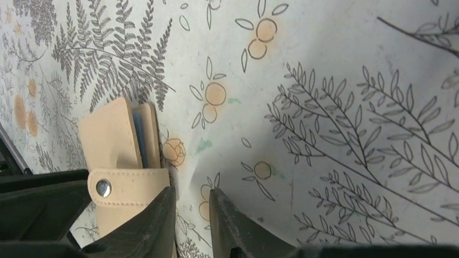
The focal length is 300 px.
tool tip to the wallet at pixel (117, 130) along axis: 4 centimeters
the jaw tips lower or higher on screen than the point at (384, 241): Higher
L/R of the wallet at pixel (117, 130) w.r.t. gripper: Left
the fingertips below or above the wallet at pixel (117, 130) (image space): Below
